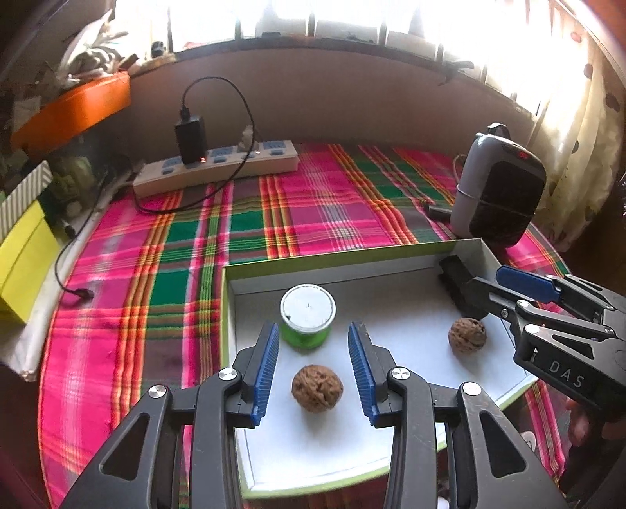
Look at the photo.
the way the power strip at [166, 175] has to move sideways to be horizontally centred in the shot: right.
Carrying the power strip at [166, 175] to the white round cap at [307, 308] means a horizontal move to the right in the frame.
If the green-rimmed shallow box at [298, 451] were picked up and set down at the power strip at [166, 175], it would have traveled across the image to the left.
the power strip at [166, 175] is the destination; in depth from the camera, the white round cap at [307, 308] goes farther
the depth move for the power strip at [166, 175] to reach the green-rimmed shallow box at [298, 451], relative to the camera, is closer
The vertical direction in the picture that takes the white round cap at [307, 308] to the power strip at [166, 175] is up.
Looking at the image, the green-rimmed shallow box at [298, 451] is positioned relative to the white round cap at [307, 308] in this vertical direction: down.
